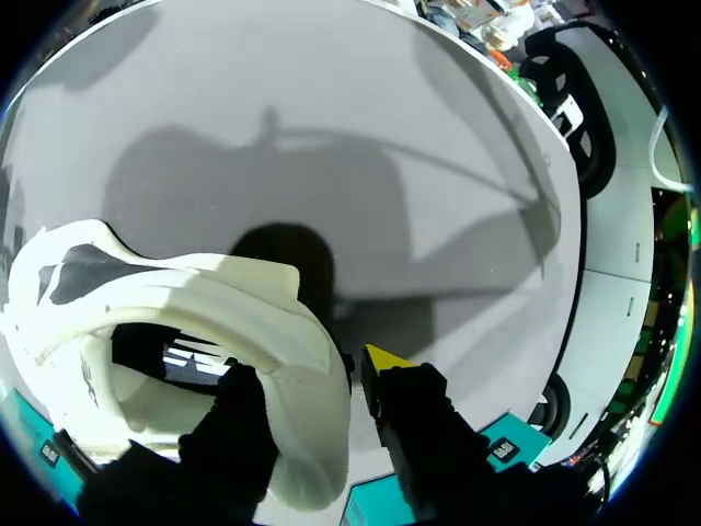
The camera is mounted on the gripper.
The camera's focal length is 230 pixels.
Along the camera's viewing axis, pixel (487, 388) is 259 mm out.
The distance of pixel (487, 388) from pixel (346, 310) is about 282 mm.
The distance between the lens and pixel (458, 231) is 196 mm.
